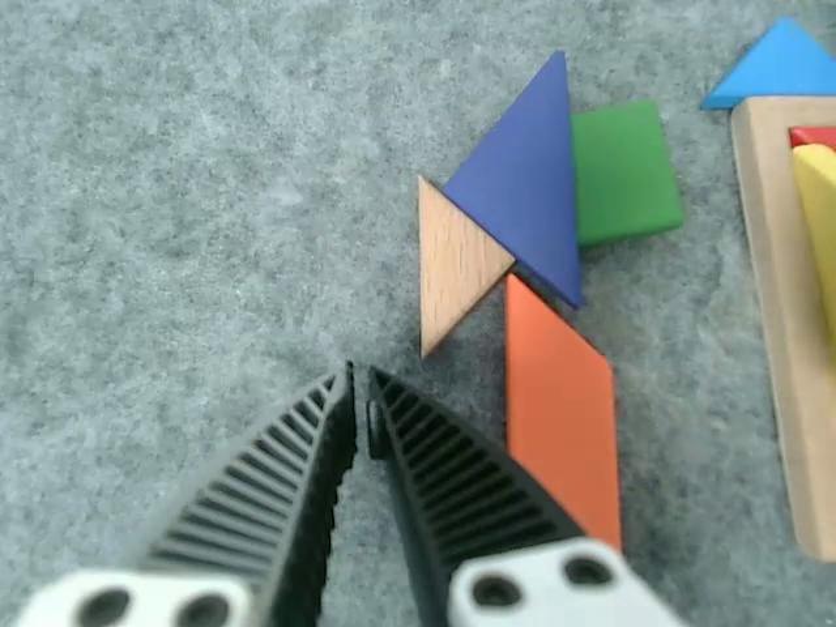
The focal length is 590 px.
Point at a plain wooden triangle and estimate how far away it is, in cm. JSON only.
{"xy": [457, 261], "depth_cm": 13.5}
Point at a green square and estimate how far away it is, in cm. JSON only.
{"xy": [626, 174], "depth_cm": 14.3}
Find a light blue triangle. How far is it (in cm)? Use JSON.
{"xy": [777, 67], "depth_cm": 15.5}
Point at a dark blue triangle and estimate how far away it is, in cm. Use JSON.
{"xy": [529, 176], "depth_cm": 13.6}
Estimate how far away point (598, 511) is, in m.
0.124
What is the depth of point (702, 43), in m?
0.162
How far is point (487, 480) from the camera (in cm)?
9.2
